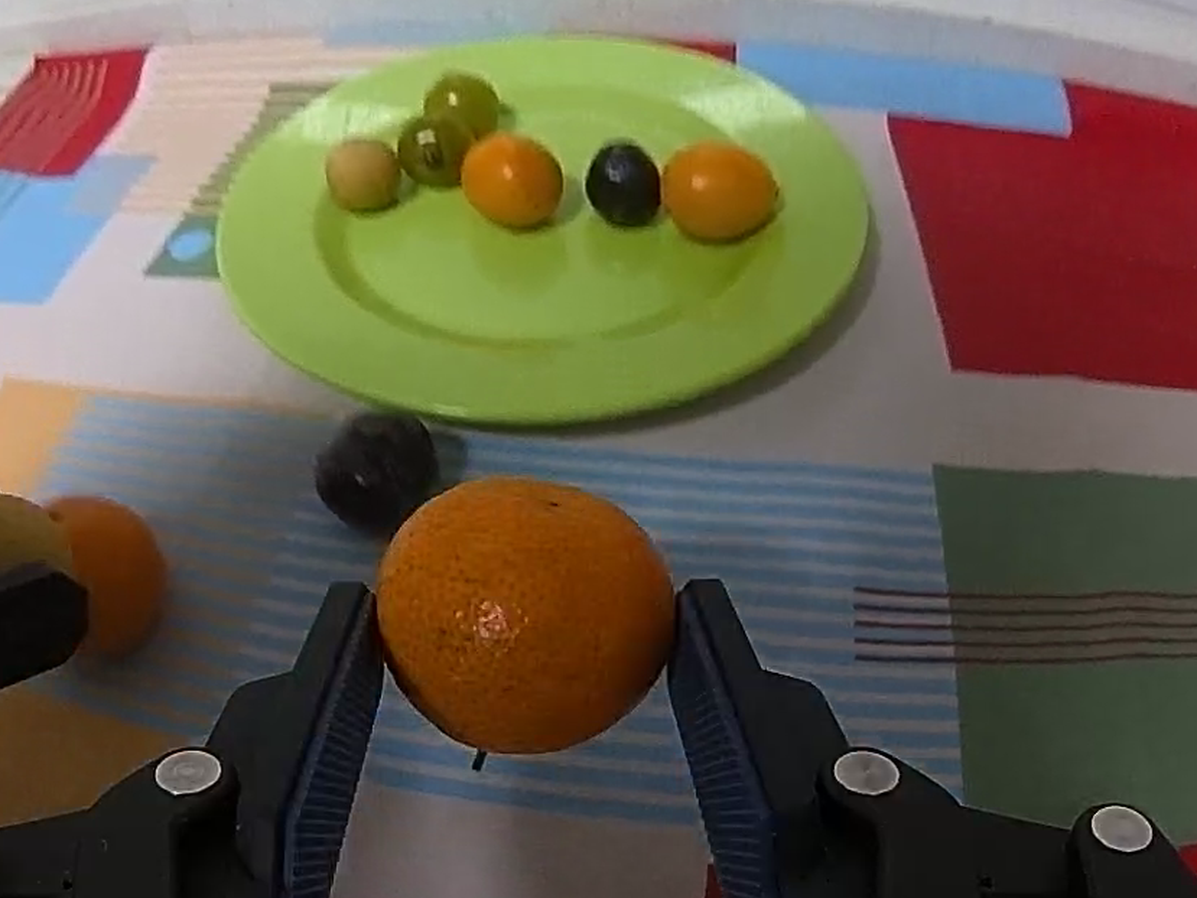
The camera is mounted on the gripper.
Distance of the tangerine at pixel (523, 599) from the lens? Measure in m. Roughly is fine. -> The tangerine at pixel (523, 599) sits about 0.11 meters away.
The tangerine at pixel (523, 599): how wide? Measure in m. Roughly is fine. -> Maybe 0.04 meters.
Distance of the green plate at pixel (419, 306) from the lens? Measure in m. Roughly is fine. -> It's 0.28 meters away.
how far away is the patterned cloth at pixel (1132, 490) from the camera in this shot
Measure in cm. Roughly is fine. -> That's 21 centimeters.
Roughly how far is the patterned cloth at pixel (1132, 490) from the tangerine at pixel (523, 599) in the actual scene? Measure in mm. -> I'd say 204 millimeters.
